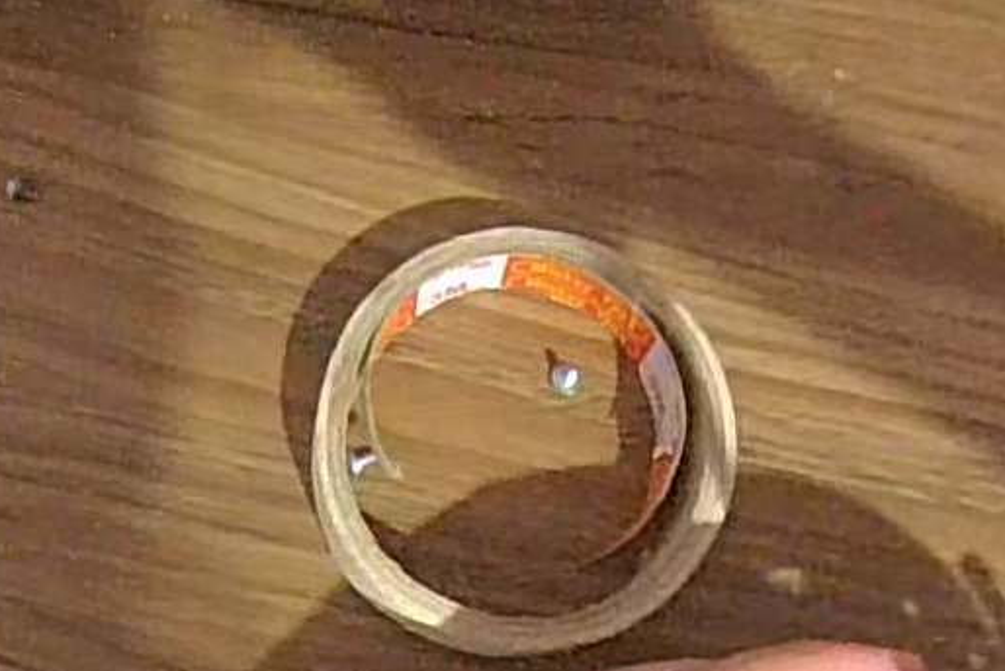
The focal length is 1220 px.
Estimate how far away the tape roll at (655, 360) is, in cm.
26.4
